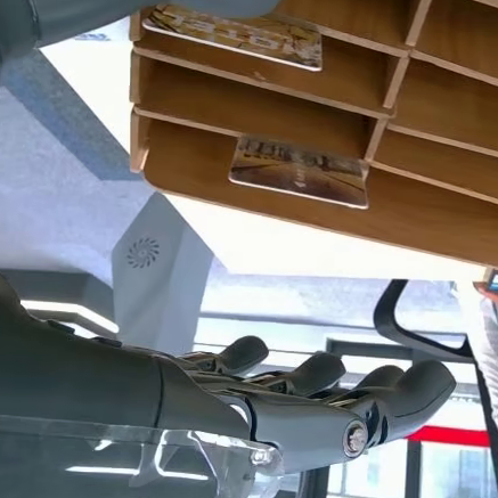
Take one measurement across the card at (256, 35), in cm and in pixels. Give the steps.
Real size ≈ 5.5 cm
Opposite edges: (154, 10), (321, 52)
Apparent size = sqrt((321 - 154)^2 + (52 - 10)^2) = 172 px
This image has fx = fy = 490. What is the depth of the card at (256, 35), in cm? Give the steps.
Distance = focal length * real size / apparent size = 490 * 5.5 / 172 = 15.7 cm
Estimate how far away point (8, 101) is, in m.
1.66
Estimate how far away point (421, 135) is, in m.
0.21
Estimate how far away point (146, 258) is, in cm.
133.2
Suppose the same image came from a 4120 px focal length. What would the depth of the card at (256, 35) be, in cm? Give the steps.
Distance = focal length * real size / apparent size = 4120 * 5.5 / 172 = 131.7 cm
